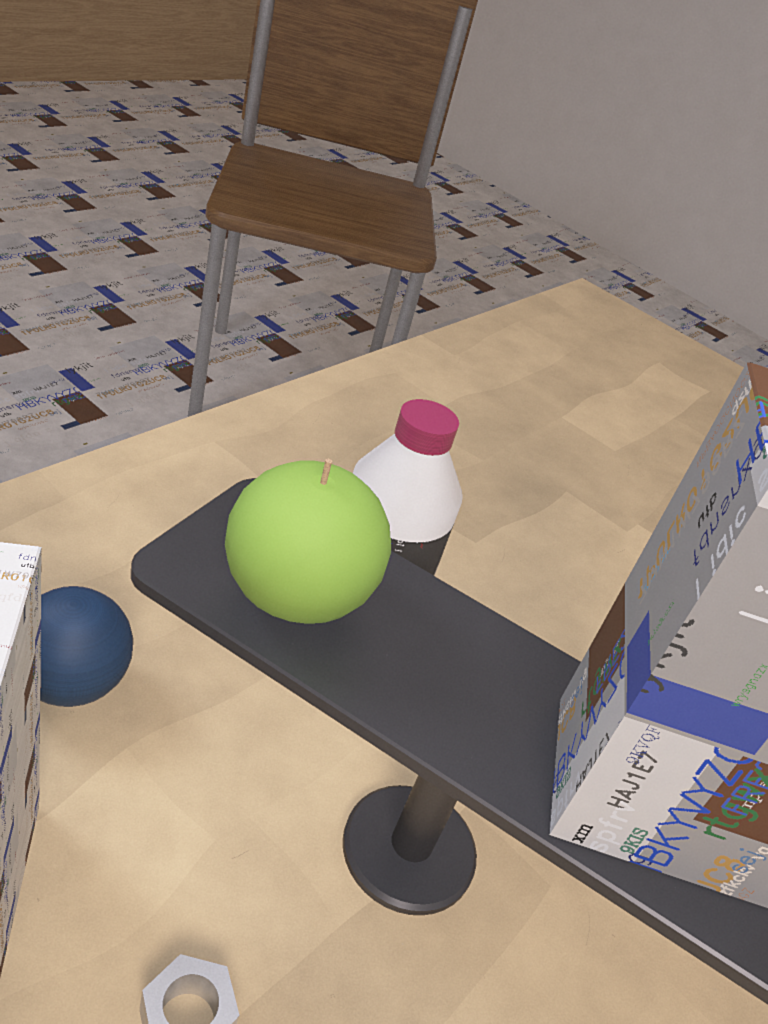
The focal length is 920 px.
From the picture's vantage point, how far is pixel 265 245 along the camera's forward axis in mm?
2700

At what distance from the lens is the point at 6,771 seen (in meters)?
0.296

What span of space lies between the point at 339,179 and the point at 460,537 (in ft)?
4.977

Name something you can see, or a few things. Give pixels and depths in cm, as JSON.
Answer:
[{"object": "ball", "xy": [82, 646], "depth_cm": 41.5}]

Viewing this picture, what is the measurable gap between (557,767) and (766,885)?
3.01 inches

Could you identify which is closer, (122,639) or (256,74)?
(122,639)

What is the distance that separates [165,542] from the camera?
380 mm

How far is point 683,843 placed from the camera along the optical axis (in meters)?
0.303

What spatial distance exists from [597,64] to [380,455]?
3.178 m

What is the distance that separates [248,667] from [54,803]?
0.396 ft

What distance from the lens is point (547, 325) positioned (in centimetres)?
90.9

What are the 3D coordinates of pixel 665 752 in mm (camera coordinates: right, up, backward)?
(85, -73, -280)

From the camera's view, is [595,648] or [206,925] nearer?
[595,648]

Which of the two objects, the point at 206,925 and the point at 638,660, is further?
the point at 206,925

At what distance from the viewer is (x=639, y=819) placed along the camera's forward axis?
300mm

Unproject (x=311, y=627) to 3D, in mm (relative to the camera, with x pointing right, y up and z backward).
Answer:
(-28, -45, -363)

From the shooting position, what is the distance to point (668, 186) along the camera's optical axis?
3.128m

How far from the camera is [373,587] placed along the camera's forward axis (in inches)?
13.68
